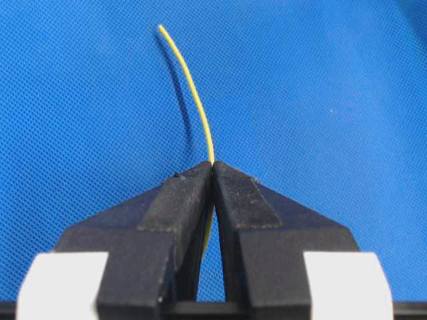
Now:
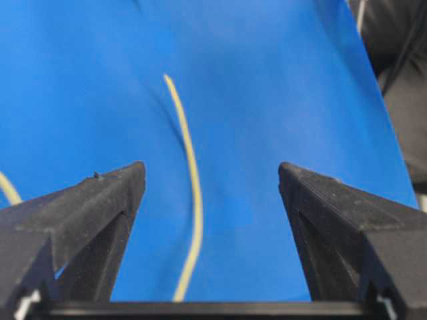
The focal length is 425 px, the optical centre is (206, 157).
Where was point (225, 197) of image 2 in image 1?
hidden
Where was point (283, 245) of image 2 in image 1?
hidden
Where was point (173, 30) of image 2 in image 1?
out of view
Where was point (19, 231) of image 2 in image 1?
on the gripper
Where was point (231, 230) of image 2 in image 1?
hidden
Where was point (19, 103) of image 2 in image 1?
out of view
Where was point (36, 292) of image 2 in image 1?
on the gripper
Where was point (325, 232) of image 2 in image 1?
on the gripper
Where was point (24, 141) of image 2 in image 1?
out of view
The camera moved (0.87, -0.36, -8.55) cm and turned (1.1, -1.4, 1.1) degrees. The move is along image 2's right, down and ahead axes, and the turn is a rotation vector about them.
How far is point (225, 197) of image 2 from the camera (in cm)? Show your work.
Same point in image 1: hidden, so can't triangulate
Depth by eye ≈ 27.1 cm
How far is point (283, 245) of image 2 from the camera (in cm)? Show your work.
Same point in image 1: hidden, so can't triangulate
Depth by eye ≈ 27.7 cm
